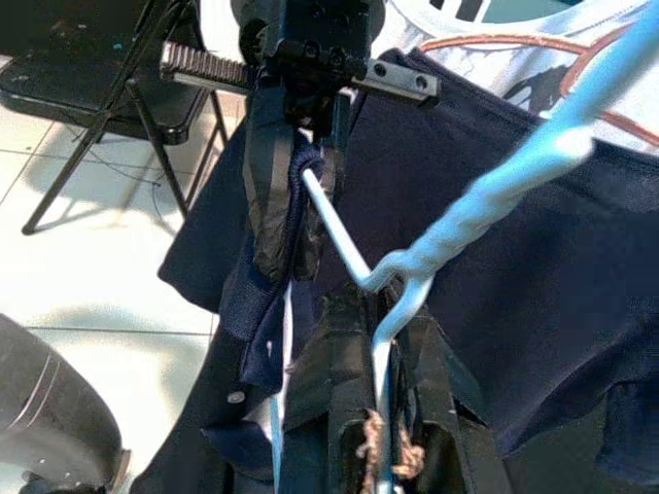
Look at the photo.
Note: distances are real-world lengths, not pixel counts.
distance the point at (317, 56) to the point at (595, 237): 10.0 inches
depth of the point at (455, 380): 2.8 inches
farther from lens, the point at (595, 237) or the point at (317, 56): the point at (595, 237)
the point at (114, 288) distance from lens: 37.3 inches
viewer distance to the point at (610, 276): 11.8 inches
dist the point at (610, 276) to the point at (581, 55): 6.2 inches
